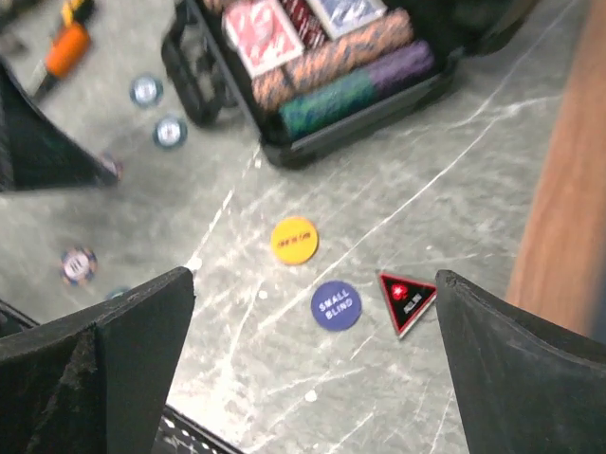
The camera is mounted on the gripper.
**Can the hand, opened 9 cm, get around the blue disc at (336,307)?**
yes

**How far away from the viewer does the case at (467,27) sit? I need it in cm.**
40.2

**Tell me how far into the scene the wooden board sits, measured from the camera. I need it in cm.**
38.6

